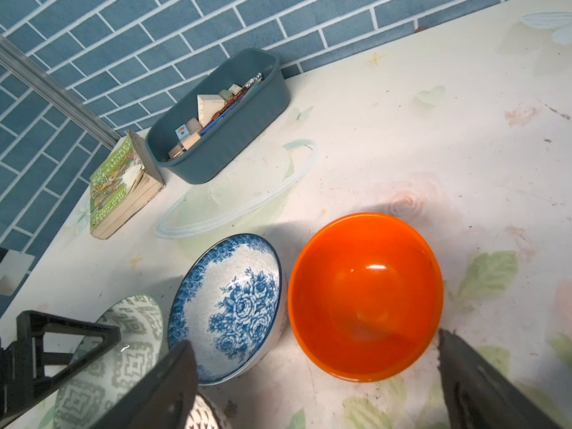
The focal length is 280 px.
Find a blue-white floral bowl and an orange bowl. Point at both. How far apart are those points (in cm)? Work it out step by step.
Blue-white floral bowl: pixel (228, 314), depth ≈ 28.4 cm
Orange bowl: pixel (366, 278), depth ≈ 24.4 cm
Offset across the image ≈ 14.0 cm
Depth offset = 28.4 - 24.4 = 4.0 cm
Total distance = sqrt(offset across the image^2 + depth offset^2) = sqrt(14.0^2 + 4.0^2) = 14.6 cm
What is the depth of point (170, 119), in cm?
50.0
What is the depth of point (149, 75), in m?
0.608
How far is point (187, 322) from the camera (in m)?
0.260
